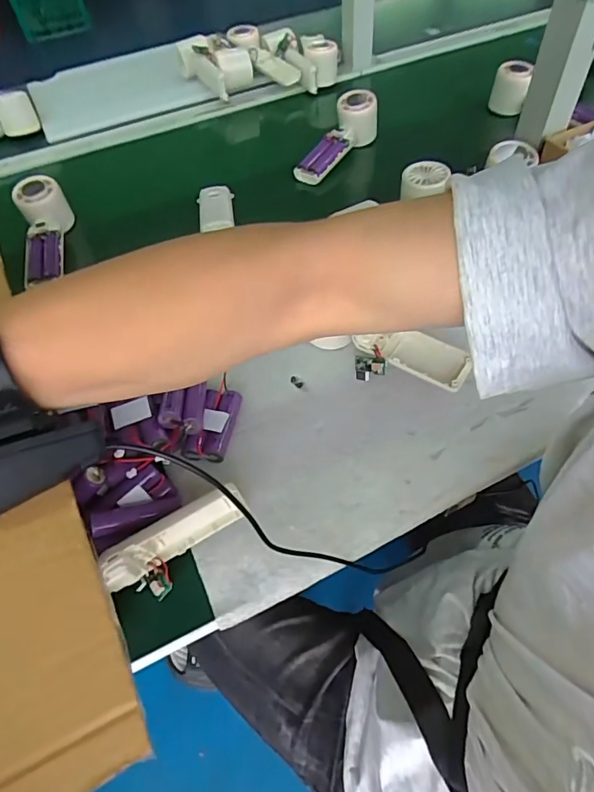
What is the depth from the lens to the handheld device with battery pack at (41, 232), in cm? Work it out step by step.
Edge pixels: (38, 174), (52, 279)
Actual size across the line of sight ~ 13.3 cm
Size in the image = sqrt((52 - 38)**2 + (279 - 174)**2) = 106 px
Focal length ~ 480 px
Distance = focal length * actual size / size in the image = 480 * 13.3 / 106 = 60.2 cm
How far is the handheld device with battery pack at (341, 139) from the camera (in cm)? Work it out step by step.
Edge pixels: (372, 91), (312, 186)
Actual size across the line of sight ~ 16.2 cm
Size in the image = sqrt((372 - 312)**2 + (186 - 91)**2) = 112 px
Distance = focal length * actual size / size in the image = 480 * 16.2 / 112 = 69.4 cm
